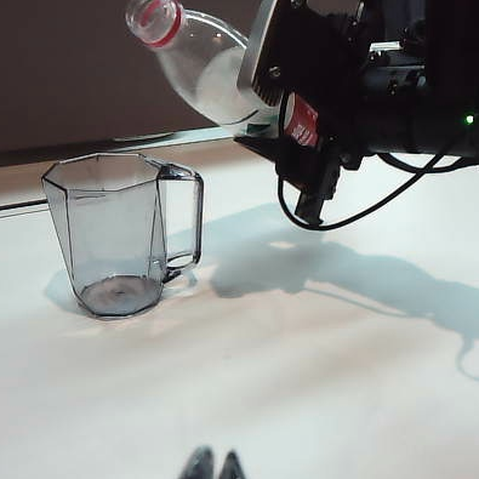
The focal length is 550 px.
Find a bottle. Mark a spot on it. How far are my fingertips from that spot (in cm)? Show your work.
Where the fingertips would meet: at (217, 473), depth ≈ 9.5 cm
Bottle: at (197, 47), depth ≈ 36.7 cm
Forward = object depth - fingertip depth = 36.7 - 9.5 = 27.2 cm
Right of the fingertips ≈ -4.0 cm
Down from the fingertips ≈ -17.4 cm
Distance = √(forward² + right² + down²) = √(27.2² + (-4.0)² + (-17.4)²) = 32.5 cm
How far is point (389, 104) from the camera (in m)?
0.362
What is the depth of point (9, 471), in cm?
28.8
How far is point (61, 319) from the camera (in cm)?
40.6
